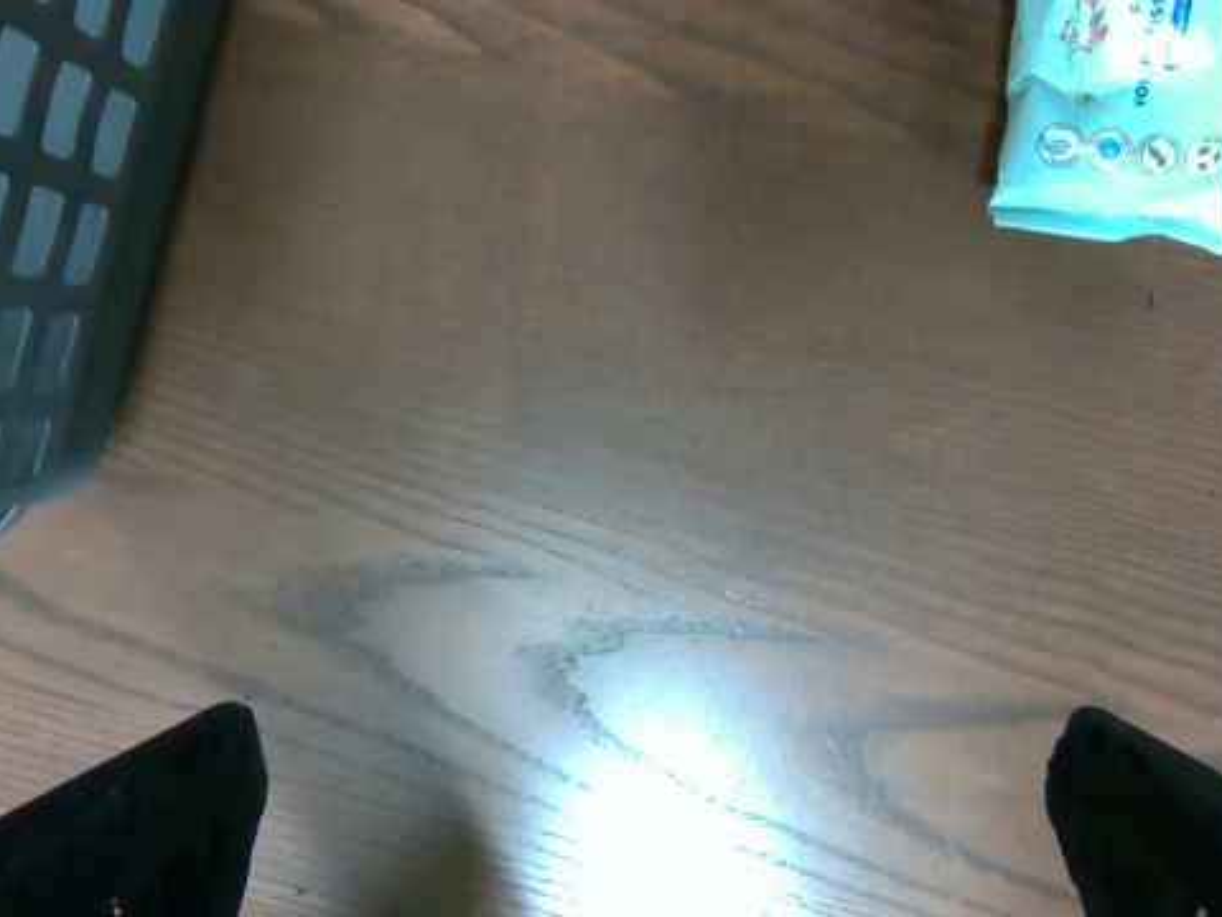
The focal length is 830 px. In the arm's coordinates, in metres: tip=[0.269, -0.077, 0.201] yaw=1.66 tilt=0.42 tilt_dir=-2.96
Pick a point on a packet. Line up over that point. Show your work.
Packet: at (1129, 75)
Spot straight below the gripper: (667, 529)
Error right in the image ≈ 0.143 m
Error up in the image ≈ 0.151 m
Image right, in the arm's axes = (cos(yaw), sin(yaw)) = (cos(1.66), sin(1.66)) = (-0.089, 0.996)
Image up, in the arm's axes = (-sin(yaw), cos(yaw)) = (-0.996, -0.089)
Move = error right * image right + error up * image up = 0.143 * (-0.089, 0.996) + 0.151 * (-0.996, -0.089) = (-0.163, 0.129) m
Target = tip + move = (0.269, -0.077) + (-0.163, 0.129) = (0.106, 0.052) m
Length of the move = sqrt((-0.163)^2 + 0.129^2) = 0.208 m
Lined up already (within 0.02 m)? 0.208 >= 0.02, so no
